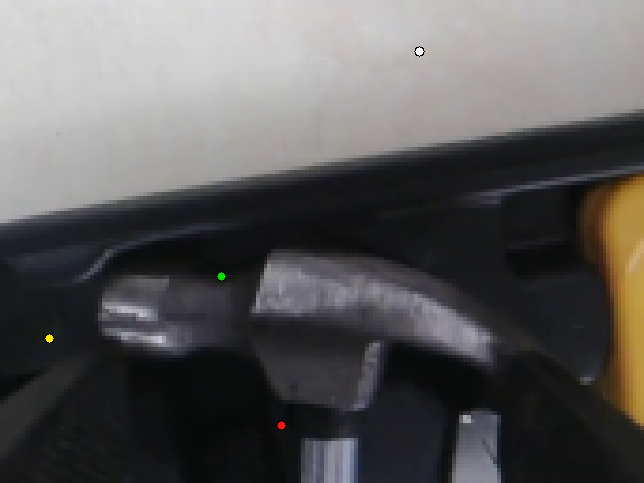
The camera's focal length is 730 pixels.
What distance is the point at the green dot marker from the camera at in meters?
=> Roughly 0.146 m
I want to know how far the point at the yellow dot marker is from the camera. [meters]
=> Roughly 0.164 m
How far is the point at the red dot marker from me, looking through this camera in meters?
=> Roughly 0.162 m
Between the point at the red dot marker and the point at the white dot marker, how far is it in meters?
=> Roughly 0.090 m
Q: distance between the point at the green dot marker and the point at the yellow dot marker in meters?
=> Roughly 0.047 m
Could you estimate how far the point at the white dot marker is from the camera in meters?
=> Roughly 0.170 m
